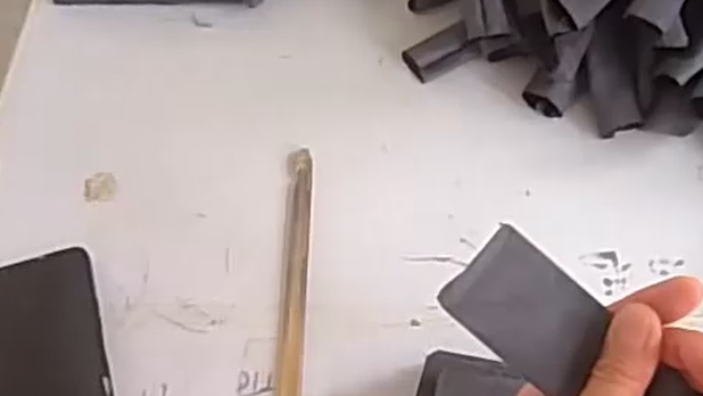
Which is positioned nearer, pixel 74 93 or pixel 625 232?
pixel 625 232

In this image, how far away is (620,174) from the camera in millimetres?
629

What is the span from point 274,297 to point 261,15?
9.77 inches

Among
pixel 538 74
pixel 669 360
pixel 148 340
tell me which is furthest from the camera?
pixel 538 74

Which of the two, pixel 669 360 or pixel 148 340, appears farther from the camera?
pixel 148 340

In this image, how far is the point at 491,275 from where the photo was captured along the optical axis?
1.160 feet

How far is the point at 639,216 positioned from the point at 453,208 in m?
0.132

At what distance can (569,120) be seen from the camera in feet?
2.136

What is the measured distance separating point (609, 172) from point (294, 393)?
270 mm

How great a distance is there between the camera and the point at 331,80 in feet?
2.266

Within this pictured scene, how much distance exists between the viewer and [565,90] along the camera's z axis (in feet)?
2.108

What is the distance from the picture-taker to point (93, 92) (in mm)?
701

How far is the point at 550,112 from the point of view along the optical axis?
2.140ft

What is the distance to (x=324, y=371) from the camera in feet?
1.864

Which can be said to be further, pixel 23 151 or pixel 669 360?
pixel 23 151

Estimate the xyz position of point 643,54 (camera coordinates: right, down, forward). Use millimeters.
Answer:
(211, -104, 626)

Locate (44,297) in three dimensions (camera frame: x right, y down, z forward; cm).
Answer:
(-19.2, 6.3, 59.1)

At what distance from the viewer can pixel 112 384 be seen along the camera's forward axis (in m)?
0.567

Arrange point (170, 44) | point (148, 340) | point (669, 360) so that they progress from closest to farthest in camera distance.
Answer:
point (669, 360), point (148, 340), point (170, 44)

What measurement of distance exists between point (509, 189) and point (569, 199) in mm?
43

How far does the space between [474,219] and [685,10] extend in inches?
8.22

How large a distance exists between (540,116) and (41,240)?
1.183ft

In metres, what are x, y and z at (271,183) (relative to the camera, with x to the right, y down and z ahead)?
(-0.056, -0.010, 0.647)
